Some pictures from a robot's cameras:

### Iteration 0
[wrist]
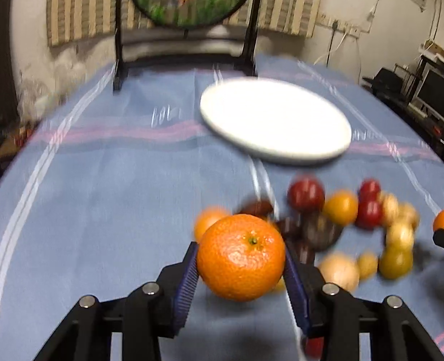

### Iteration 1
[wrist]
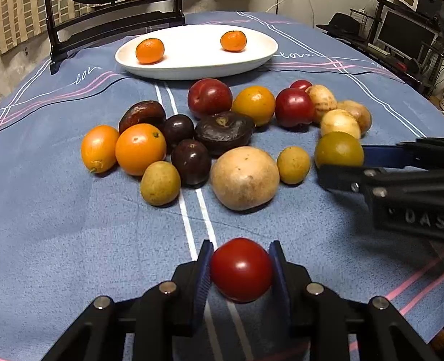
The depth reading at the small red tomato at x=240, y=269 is 0.09m.
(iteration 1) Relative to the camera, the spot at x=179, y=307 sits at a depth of 0.07m.
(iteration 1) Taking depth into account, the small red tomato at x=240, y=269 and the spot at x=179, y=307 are 0.03m apart.
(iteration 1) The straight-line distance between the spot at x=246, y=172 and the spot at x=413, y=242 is 0.14m.
